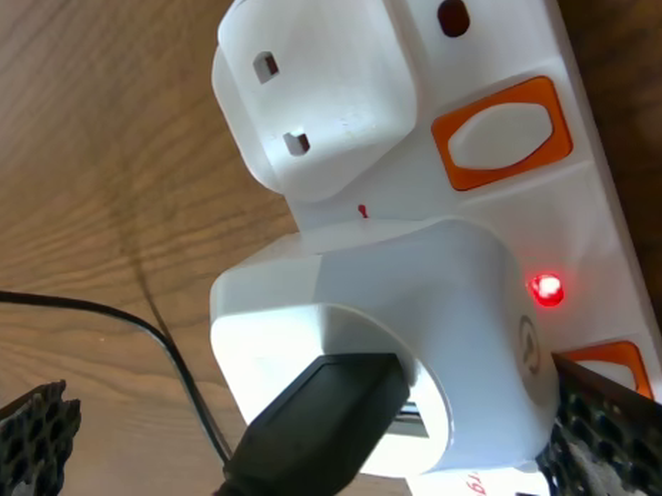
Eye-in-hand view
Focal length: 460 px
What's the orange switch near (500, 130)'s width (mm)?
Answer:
15
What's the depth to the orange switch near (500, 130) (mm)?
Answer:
84
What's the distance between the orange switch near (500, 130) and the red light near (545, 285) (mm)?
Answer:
32
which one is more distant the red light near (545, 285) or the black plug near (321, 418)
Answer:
red light
